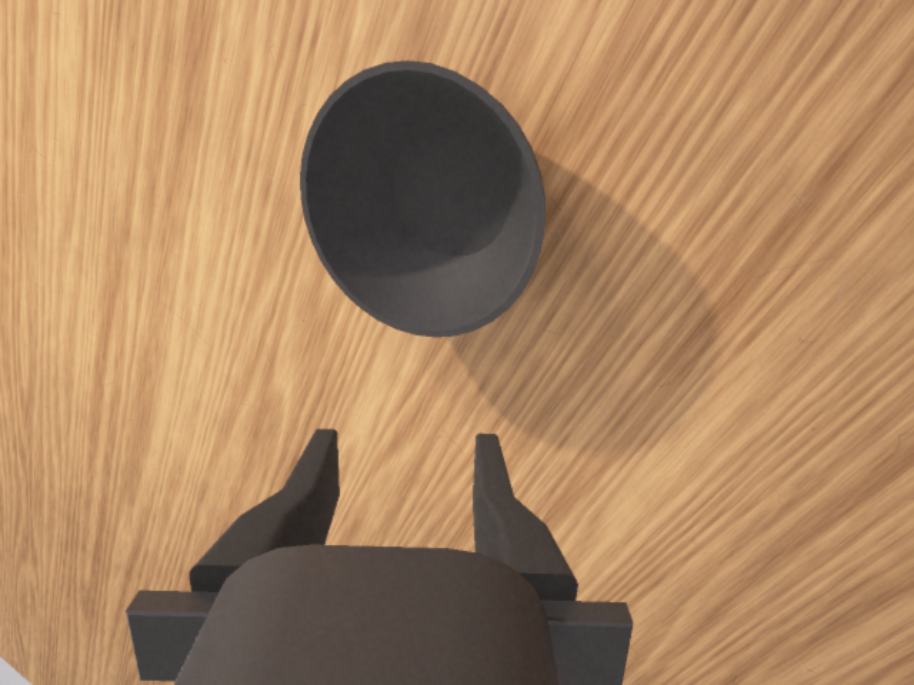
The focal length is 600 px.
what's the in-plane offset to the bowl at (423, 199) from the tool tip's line 0.000 metres right, 0.059 metres up
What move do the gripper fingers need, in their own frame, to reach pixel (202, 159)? 0.116 metres left, 0.072 metres up, 0.177 metres forward
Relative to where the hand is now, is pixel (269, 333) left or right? left
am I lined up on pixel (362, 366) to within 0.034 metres no
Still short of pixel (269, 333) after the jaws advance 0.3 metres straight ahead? no
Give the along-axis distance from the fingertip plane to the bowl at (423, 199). 0.120 metres
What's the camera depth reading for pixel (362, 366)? 0.323 metres
